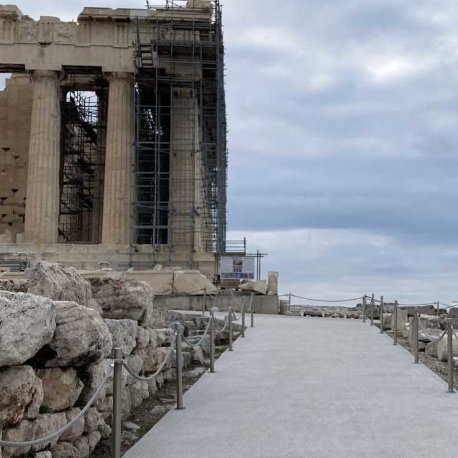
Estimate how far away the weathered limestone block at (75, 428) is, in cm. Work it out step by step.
Edge pixels: (78, 407), (69, 441)
Real size ~ 32.8 cm
Apparent size = sqrt((78 - 69)**2 + (441 - 407)**2) = 35 px
Focal length ~ 670 px
Depth = focal length * real size / apparent size = 670 * 32.8 / 35 = 627.9 cm
